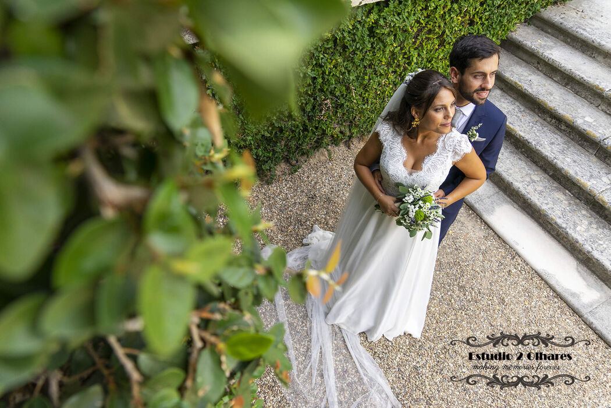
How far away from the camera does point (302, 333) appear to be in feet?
8.74

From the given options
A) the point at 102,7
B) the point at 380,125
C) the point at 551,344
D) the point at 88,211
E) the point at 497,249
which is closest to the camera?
the point at 102,7

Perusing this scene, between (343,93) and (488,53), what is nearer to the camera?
(488,53)

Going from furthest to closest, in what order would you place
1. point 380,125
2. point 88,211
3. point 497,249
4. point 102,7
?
point 497,249 → point 380,125 → point 88,211 → point 102,7

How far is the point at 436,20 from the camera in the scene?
3584 millimetres

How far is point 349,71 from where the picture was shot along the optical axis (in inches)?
133

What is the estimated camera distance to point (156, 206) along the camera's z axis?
0.32 metres

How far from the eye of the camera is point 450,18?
145 inches

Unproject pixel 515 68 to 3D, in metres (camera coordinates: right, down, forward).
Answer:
(2.36, -1.52, 4.31)

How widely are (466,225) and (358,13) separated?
209cm

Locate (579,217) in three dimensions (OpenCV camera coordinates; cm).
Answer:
(245, 12, 342)

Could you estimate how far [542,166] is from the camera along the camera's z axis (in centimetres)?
379

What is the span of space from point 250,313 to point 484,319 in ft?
9.17

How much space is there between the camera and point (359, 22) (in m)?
3.10

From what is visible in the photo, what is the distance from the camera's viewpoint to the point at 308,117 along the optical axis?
3508mm

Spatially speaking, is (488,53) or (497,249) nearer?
(488,53)

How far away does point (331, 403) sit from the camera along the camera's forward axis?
238 centimetres

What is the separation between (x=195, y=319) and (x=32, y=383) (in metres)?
0.25

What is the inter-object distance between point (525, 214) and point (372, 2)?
2.39m

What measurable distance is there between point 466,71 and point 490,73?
5.5 inches

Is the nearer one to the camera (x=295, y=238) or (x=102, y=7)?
(x=102, y=7)

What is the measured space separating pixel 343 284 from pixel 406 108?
1.30 metres

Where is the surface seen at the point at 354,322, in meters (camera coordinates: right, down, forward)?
(0.34, 0.83, 2.71)
